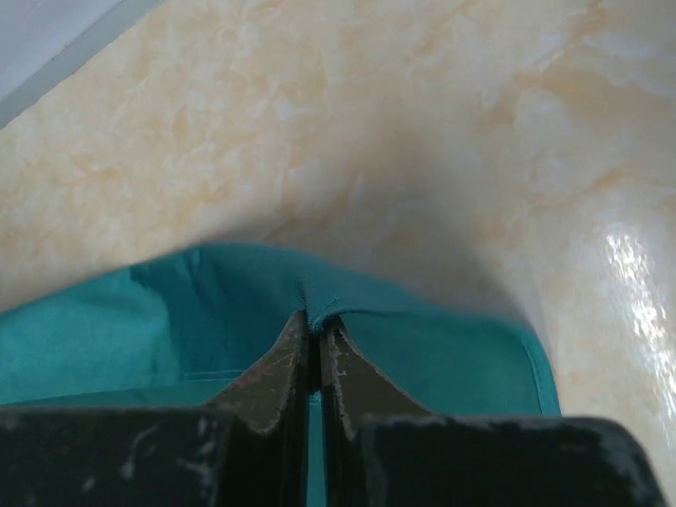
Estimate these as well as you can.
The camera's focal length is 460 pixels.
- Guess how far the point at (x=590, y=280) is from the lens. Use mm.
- 220 millimetres
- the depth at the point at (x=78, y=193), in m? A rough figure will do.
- 0.35 metres
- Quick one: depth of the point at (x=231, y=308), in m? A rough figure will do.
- 0.29 metres
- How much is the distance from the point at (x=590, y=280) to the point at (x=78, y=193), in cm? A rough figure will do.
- 36 centimetres
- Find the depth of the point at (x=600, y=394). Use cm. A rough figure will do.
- 22 centimetres
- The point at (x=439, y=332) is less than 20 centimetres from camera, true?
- no
